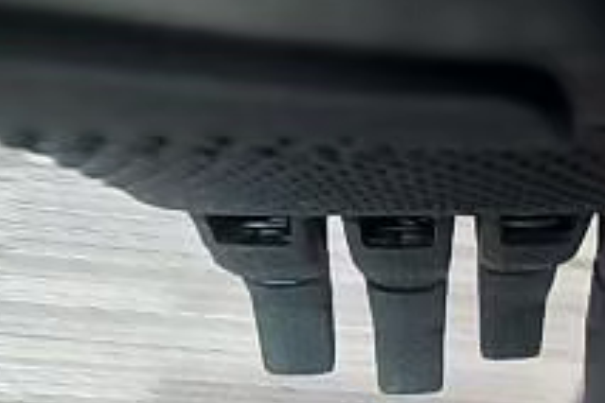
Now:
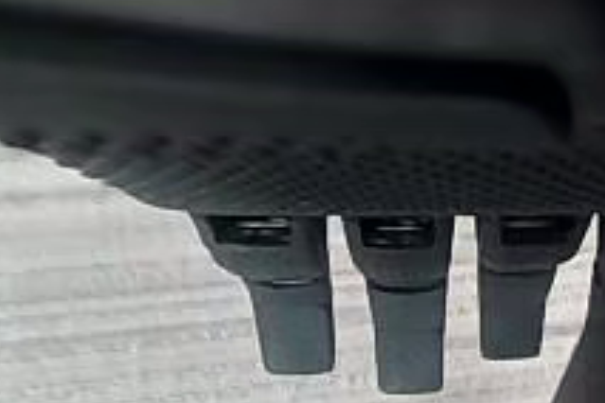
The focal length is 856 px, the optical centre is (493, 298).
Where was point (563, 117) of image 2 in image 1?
on the gripper
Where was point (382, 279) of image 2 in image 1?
on the gripper
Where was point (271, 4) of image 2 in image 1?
on the gripper
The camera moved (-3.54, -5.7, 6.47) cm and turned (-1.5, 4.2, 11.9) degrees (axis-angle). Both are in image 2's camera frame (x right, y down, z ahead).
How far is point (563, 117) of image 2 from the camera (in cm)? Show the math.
Match in image 1: it moves with the camera, so can't triangulate
Estimated depth: about 6.2 cm
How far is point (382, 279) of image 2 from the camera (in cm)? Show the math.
Match in image 1: it moves with the camera, so can't triangulate
Estimated depth: about 14.9 cm
